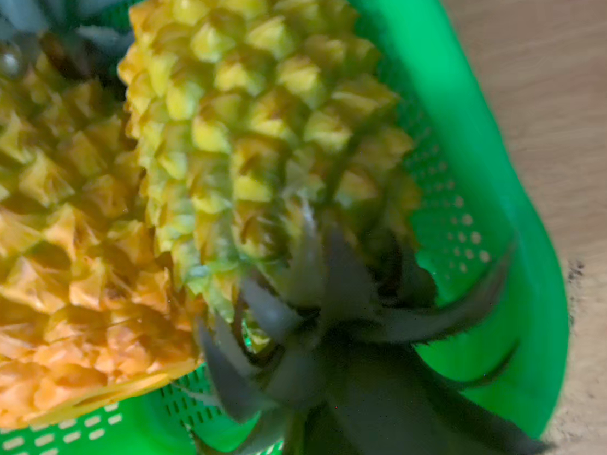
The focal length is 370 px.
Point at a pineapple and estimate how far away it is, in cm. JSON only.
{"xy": [261, 107], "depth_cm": 9.9}
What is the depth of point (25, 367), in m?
0.131
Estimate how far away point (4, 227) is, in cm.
13.0
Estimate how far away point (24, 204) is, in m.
0.134
